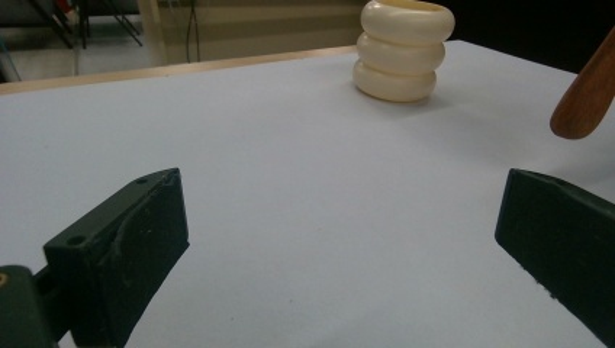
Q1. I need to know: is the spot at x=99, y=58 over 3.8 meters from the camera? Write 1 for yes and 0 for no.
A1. 0

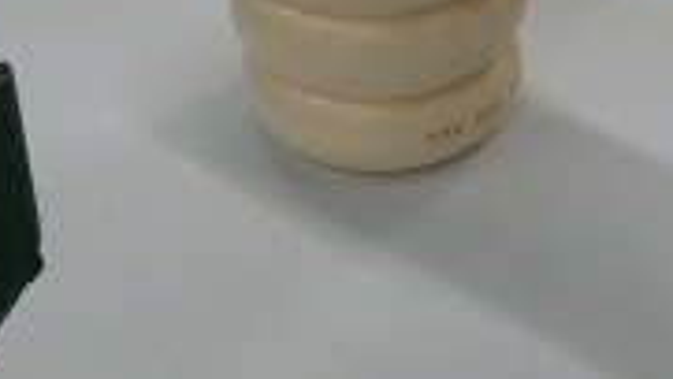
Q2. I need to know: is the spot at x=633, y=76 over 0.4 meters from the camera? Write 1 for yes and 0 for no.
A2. 0

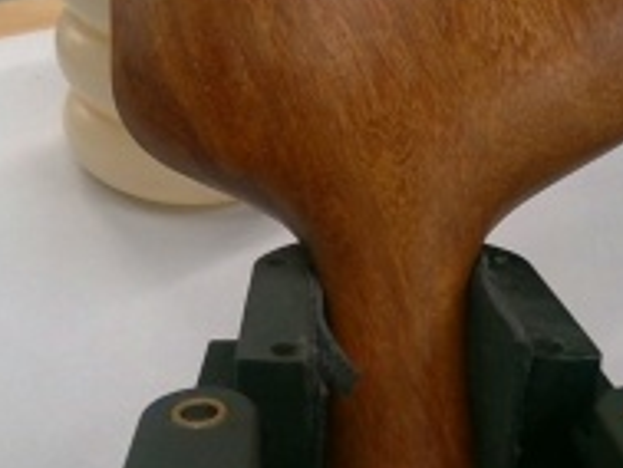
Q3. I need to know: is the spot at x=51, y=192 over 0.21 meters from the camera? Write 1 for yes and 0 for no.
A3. 1

